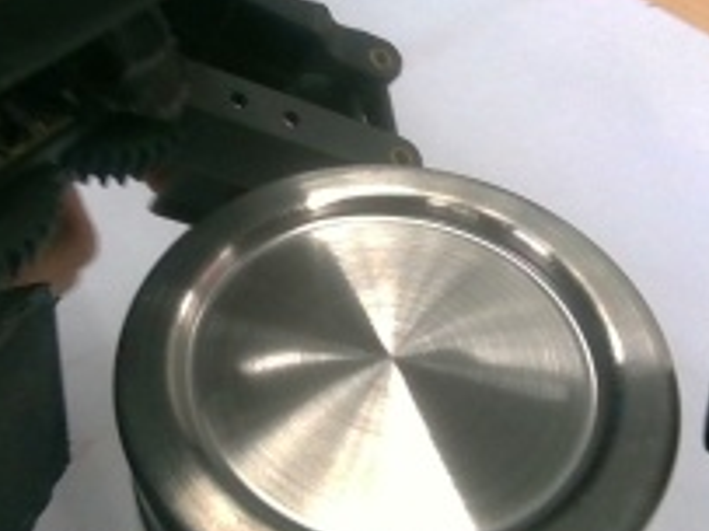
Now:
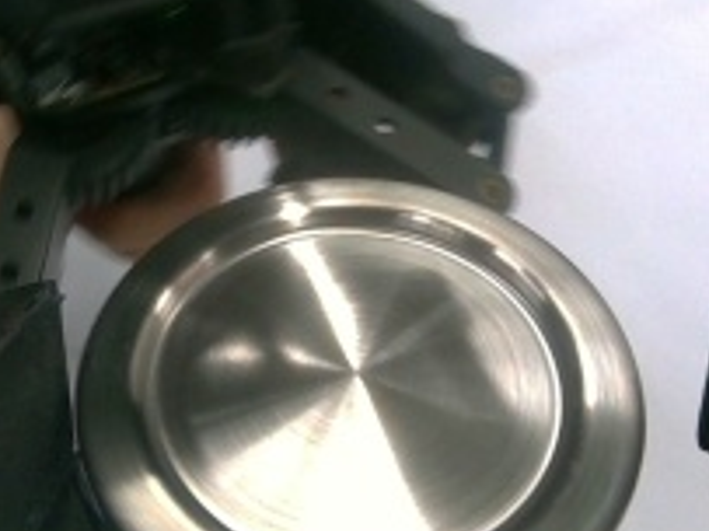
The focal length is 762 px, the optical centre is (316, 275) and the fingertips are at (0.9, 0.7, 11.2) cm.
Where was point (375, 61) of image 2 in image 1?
[250, 59]
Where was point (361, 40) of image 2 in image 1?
[230, 43]
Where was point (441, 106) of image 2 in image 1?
[321, 91]
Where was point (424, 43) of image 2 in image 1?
[299, 29]
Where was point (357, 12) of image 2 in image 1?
[228, 14]
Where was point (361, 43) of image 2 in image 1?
[231, 46]
